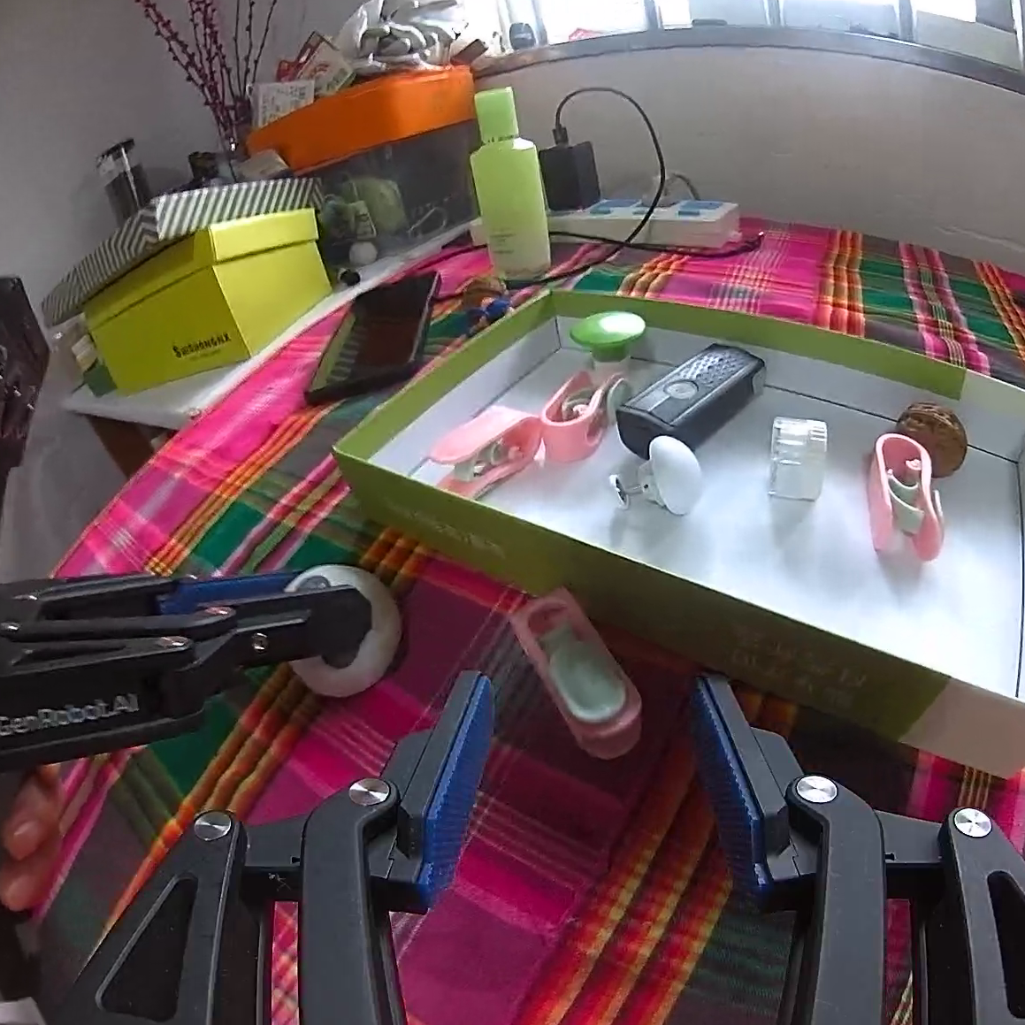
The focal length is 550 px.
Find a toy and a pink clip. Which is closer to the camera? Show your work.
Toy: at (597, 700), depth ≈ 12.3 cm
Pink clip: at (901, 493), depth ≈ 16.3 cm
Depths: 12.3 < 16.3
Closer to the camera: toy
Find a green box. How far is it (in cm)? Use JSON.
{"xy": [897, 673], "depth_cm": 10.5}
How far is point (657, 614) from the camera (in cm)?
13.9
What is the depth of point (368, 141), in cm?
41.9
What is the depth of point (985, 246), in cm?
39.8
